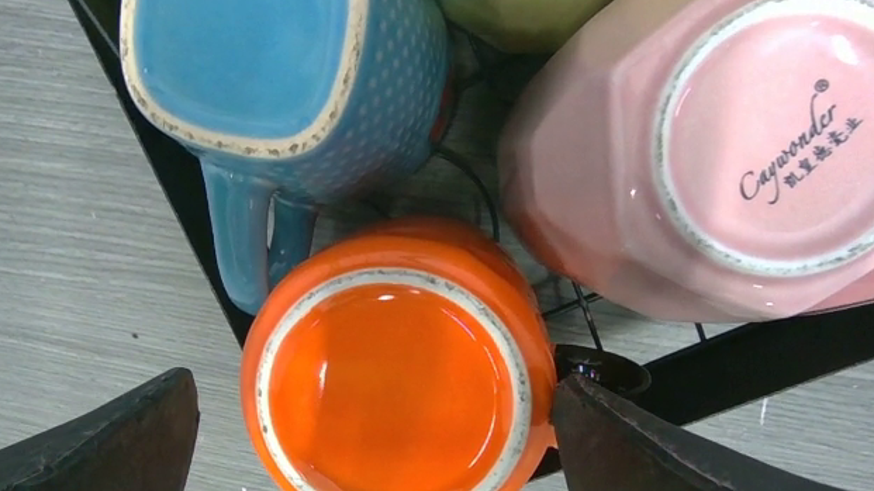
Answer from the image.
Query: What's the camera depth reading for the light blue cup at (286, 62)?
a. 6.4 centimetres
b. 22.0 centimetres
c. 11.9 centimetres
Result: c
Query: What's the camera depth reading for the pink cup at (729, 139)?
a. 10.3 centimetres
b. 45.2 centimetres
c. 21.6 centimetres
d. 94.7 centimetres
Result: a
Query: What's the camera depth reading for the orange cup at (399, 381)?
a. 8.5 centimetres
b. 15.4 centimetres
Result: b
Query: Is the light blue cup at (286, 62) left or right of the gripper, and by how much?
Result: left 1.6 centimetres
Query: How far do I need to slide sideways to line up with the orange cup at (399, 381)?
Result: right 0.6 centimetres
